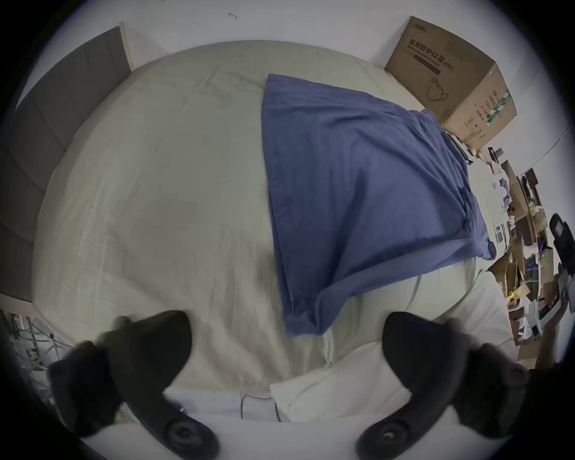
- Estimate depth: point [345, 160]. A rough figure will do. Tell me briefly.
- 217 mm or so.
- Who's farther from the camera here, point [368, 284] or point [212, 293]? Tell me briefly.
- It would be point [368, 284].
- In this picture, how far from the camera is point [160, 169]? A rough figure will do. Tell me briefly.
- It's roughly 177 mm from the lens.
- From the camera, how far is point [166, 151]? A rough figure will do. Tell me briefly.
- 186 mm, roughly.
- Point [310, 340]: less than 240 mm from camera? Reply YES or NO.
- YES.
